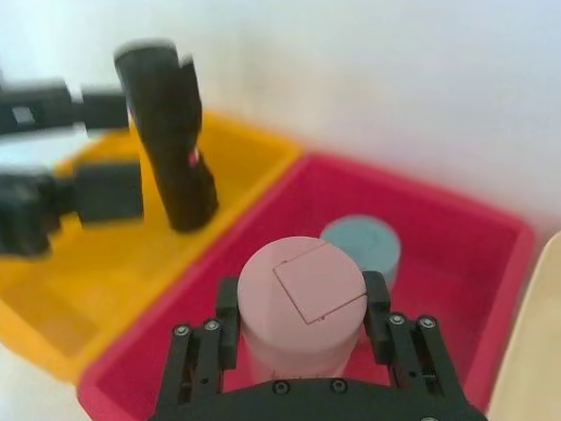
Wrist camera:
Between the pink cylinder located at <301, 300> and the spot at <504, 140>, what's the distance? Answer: 0.206 metres
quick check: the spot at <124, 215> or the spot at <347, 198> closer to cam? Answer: the spot at <124, 215>
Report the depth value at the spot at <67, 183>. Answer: 0.115 metres
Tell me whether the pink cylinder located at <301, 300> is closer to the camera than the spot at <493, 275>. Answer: yes
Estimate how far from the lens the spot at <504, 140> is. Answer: 0.283 metres
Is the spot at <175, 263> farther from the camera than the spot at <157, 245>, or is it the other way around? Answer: the spot at <157, 245>
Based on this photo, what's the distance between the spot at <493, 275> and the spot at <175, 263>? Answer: 0.225 metres
